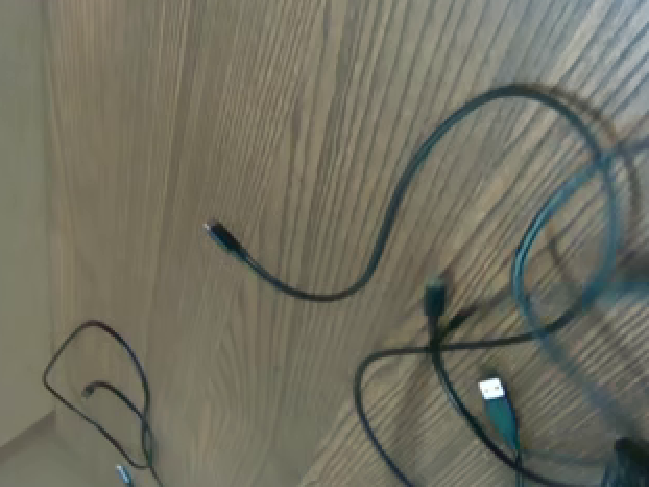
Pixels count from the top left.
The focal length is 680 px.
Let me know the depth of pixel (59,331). ~0.850 m
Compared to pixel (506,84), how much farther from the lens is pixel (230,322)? ~0.256 m
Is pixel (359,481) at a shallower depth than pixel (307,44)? nope
